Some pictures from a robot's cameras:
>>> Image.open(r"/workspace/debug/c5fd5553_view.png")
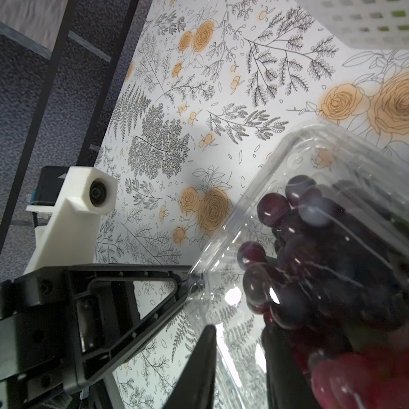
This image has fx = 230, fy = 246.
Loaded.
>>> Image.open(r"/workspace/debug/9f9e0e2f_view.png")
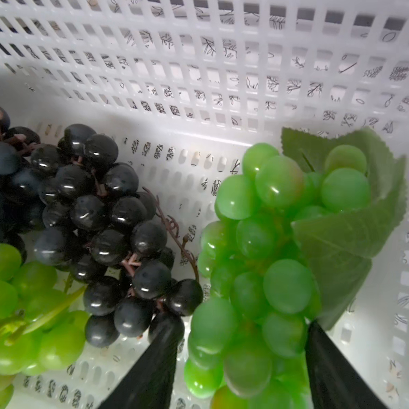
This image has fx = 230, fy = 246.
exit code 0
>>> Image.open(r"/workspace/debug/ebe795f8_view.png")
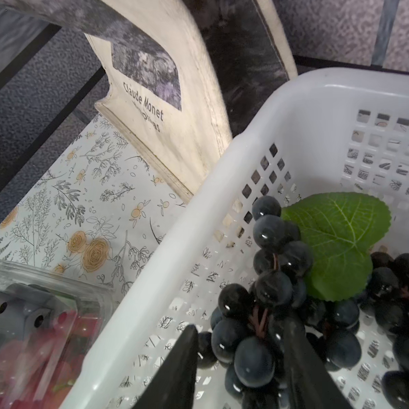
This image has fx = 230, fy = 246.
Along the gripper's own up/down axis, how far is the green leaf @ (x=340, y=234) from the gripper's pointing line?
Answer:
0.5 inches up.
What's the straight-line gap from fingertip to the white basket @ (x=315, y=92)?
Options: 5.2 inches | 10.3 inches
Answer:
5.2 inches
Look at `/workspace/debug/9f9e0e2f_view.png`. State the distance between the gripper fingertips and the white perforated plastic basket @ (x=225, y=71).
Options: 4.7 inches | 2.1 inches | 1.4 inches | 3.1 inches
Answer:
4.7 inches
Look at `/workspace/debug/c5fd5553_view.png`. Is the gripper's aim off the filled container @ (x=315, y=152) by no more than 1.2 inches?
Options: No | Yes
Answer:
No
